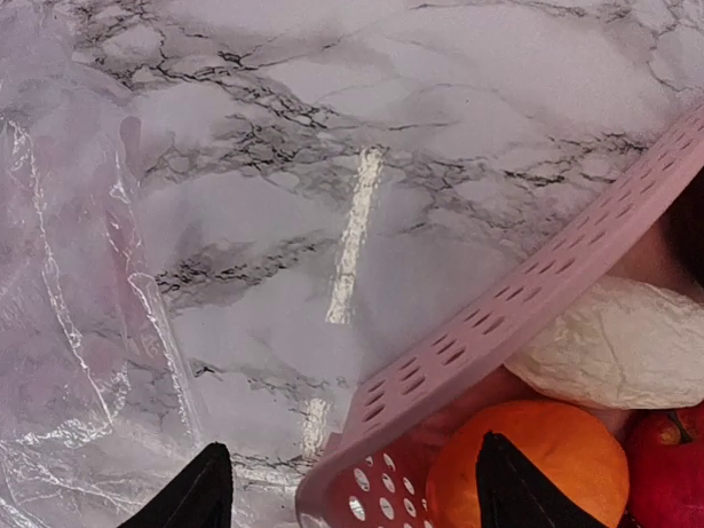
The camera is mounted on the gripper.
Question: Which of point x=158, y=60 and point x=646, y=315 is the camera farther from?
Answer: point x=158, y=60

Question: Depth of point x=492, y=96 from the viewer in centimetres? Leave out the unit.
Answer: 16.5

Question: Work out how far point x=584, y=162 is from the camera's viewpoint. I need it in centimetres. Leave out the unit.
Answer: 16.3

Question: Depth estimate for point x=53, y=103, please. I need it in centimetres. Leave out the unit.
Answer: 18.0

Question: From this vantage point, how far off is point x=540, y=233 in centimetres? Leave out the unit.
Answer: 16.4

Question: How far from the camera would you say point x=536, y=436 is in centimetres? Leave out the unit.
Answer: 11.5

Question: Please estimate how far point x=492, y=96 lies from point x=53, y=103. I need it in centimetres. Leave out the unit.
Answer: 24.9

